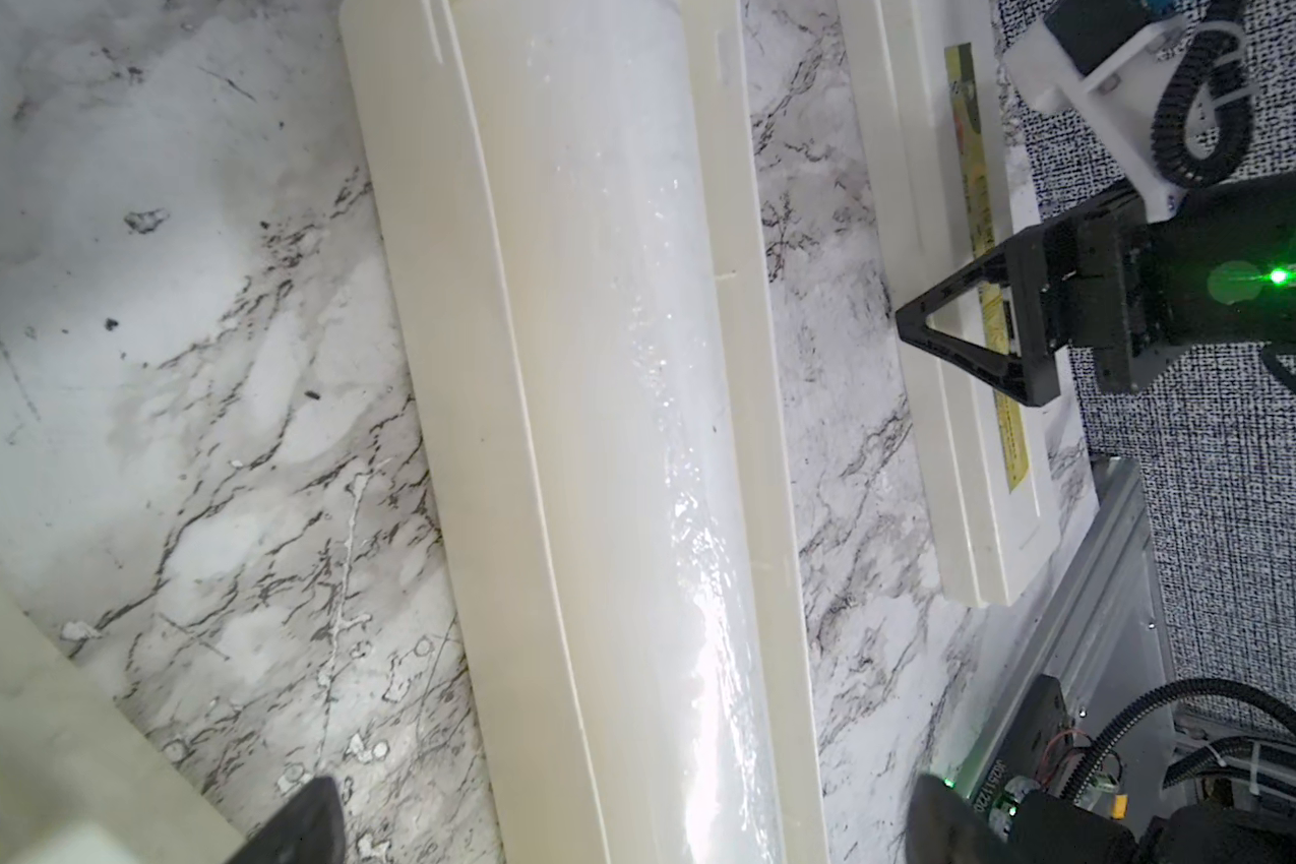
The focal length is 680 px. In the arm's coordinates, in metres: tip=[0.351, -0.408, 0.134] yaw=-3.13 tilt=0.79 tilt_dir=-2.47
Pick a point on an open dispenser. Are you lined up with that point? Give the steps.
Open dispenser: at (452, 331)
Going straight down, the gripper lands at: (343, 612)
Gap right in the image ≈ 0.015 m
Gap up in the image ≈ 0.070 m
Image right, in the arm's axes = (cos(yaw), sin(yaw)) = (cos(-3.13), sin(-3.13)) = (-1.000, -0.012)
Image up, in the arm's axes = (-sin(yaw), cos(yaw)) = (0.012, -1.000)
Move = gap right · image right + gap up · image up = 0.015 · (-1.000, -0.012) + 0.070 · (0.012, -1.000) = (-0.014, -0.070) m
Goal = tip + move = (0.351, -0.408) + (-0.014, -0.070) = (0.337, -0.478) m
Length of the move = √((-0.014)² + (-0.070)²) = 0.071 m
Lined up (within 0.02 m)? 0.071 ≥ 0.02, so no
